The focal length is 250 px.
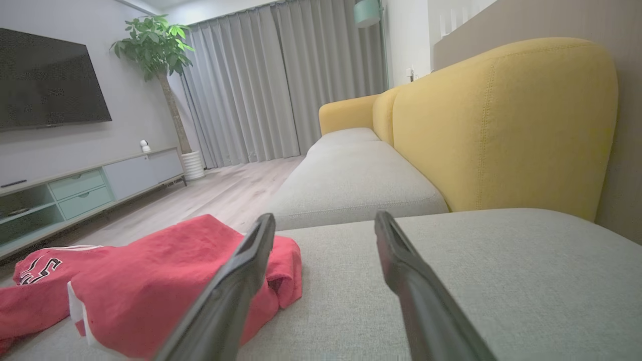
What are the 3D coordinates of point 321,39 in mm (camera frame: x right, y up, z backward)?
(7, 2286, -3452)

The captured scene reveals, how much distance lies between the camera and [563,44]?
47.1 centimetres

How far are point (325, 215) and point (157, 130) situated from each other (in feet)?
11.384

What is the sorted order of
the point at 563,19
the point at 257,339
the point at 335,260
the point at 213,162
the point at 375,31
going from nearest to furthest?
the point at 257,339
the point at 335,260
the point at 563,19
the point at 375,31
the point at 213,162

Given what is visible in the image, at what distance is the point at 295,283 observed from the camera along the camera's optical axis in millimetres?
304

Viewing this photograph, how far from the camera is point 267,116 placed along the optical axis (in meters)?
3.848

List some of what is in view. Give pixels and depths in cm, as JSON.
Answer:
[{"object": "garment", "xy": [150, 286], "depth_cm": 20.2}]

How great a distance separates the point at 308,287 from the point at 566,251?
344mm

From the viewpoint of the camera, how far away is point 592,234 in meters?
0.350

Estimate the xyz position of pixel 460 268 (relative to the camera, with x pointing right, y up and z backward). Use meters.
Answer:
(0.177, -0.087, -0.311)

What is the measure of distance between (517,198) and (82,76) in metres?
3.378

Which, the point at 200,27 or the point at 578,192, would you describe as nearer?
the point at 578,192

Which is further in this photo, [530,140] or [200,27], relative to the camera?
[200,27]

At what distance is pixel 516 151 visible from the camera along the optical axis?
52.4cm

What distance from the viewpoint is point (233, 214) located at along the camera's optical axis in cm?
181.8

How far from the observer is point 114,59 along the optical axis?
263.4 centimetres

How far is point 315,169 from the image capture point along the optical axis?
3.489ft

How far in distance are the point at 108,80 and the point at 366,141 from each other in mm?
2905
